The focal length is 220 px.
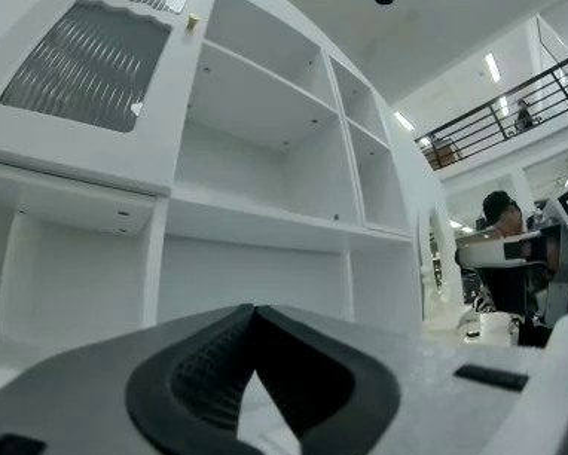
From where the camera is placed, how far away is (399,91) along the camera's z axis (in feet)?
16.405

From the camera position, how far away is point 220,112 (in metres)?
0.510

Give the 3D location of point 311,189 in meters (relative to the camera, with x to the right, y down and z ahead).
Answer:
(0.076, -0.103, 0.611)

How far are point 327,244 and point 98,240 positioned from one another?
1.789 ft

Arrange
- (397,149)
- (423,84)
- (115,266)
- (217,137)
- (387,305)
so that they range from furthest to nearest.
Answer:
1. (423,84)
2. (397,149)
3. (387,305)
4. (217,137)
5. (115,266)

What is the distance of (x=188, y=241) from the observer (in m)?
0.486

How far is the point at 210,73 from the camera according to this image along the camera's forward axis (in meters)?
0.389

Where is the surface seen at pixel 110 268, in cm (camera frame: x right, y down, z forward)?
(-33.4, 8.9, 36.4)

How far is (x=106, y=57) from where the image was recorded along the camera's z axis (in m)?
0.197

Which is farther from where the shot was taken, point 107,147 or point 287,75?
point 287,75

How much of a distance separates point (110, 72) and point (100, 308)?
1.349ft

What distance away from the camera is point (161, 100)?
9.37 inches

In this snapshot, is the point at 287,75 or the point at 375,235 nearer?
the point at 375,235

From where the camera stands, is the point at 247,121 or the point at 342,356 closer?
the point at 342,356

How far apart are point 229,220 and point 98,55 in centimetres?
31.8

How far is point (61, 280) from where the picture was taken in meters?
0.301

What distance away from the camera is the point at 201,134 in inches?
21.53

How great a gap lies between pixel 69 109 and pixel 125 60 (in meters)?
0.115

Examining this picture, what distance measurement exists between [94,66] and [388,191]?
814 millimetres

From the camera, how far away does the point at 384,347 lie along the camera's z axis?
75 millimetres

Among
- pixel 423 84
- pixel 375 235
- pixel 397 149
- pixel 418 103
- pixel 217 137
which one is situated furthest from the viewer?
pixel 418 103

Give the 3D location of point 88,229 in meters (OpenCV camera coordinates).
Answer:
(-0.378, 0.014, 0.344)

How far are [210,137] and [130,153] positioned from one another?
1.300 ft
